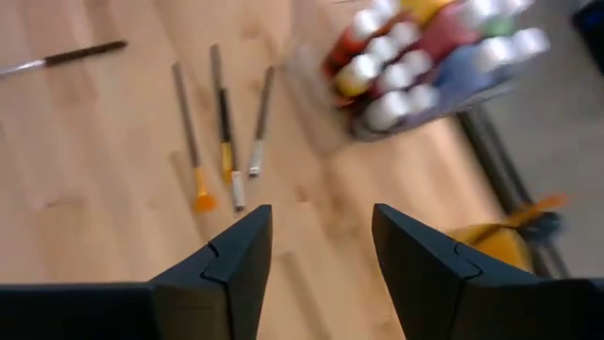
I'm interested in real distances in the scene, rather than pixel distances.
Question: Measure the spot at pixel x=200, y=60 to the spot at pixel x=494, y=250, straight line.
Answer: 40 centimetres

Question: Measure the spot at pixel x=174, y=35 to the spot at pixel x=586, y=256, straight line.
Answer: 224 centimetres

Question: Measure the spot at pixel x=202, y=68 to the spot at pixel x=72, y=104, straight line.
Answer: 14 centimetres

